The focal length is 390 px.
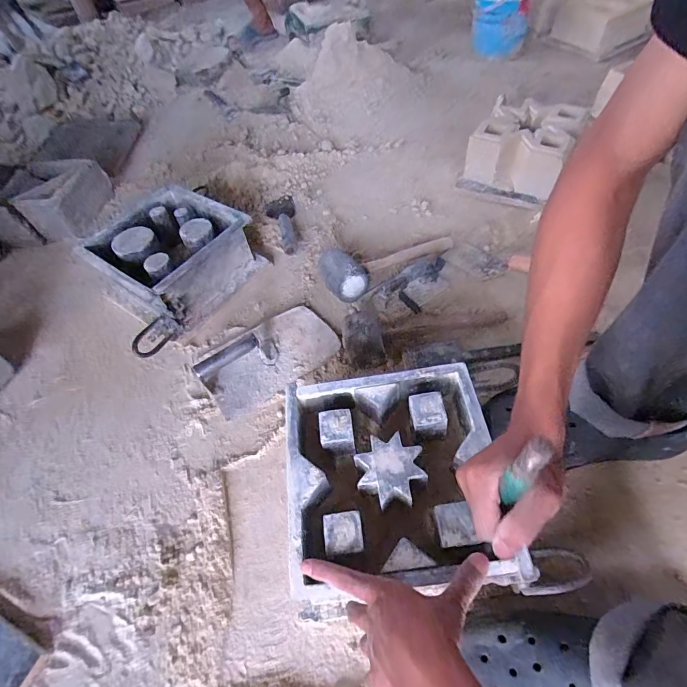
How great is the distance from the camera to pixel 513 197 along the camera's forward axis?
886 millimetres

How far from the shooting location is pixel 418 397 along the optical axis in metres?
0.47

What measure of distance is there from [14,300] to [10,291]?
0.03 metres

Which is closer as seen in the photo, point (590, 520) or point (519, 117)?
point (590, 520)

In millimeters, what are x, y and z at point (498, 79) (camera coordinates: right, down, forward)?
(494, -837, 1240)

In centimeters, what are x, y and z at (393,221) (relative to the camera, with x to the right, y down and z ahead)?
(11.4, -27.8, 89.2)

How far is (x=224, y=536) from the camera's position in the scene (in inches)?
20.49

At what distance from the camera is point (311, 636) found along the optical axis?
1.499 ft

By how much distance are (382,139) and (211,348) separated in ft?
2.53

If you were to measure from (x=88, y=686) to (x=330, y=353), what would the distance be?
1.686 ft

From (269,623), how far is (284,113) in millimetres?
1228

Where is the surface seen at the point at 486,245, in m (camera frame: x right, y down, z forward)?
(0.305, -0.209, 0.833)

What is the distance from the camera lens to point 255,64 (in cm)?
136.8

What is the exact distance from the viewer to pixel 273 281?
78.0 cm

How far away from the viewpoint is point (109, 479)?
0.59 m

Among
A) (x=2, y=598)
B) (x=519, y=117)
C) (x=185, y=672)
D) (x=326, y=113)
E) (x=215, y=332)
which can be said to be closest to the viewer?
(x=185, y=672)

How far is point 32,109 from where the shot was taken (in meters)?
1.21

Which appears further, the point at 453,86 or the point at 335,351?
the point at 453,86

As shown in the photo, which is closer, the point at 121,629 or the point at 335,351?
the point at 121,629

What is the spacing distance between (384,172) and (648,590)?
0.94 m

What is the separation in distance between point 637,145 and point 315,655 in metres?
0.58

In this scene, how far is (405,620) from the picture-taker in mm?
295

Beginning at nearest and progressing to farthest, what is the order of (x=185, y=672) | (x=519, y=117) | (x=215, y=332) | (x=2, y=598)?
(x=185, y=672) < (x=2, y=598) < (x=215, y=332) < (x=519, y=117)
